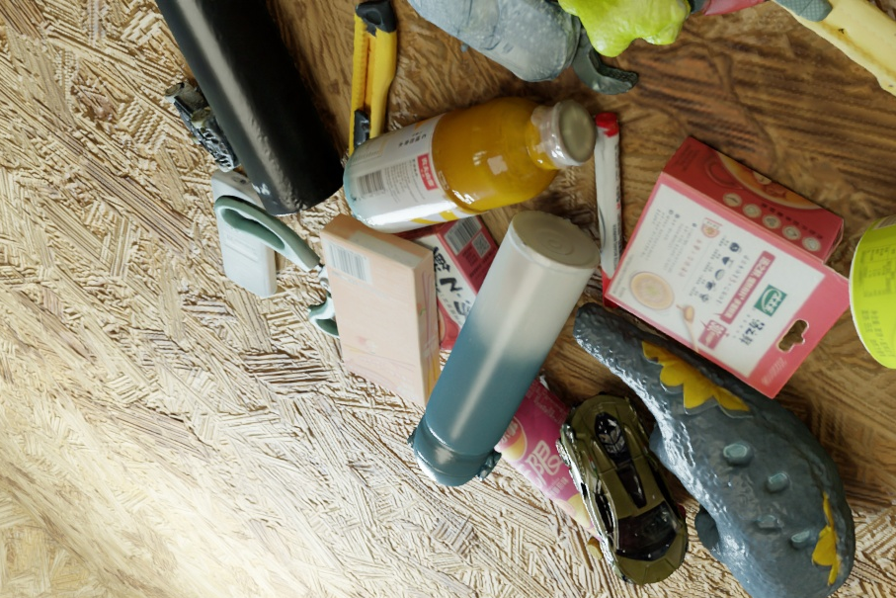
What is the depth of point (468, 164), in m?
0.551
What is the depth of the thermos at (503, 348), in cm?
64.5
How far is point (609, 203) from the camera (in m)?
0.579
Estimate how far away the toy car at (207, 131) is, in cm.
71.5
